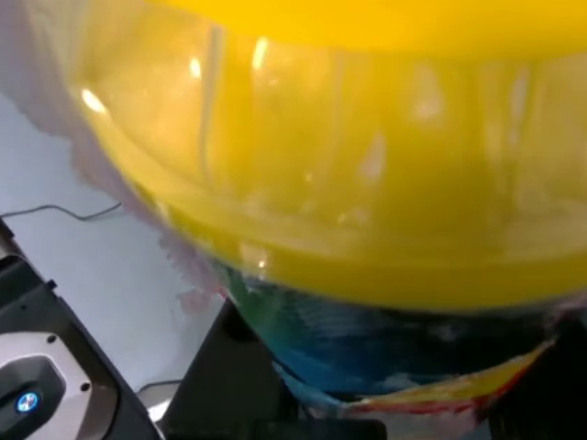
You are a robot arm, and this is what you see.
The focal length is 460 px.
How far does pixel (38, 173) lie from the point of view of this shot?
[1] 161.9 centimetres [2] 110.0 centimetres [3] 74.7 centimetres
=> [1]
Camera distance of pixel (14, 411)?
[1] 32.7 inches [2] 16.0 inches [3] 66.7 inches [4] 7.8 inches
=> [2]
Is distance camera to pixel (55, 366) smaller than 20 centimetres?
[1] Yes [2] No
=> [2]
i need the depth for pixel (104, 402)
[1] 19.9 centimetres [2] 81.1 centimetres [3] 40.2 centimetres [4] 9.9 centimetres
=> [3]
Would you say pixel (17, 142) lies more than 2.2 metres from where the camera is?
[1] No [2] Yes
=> [1]
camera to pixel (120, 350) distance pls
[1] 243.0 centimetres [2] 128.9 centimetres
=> [2]
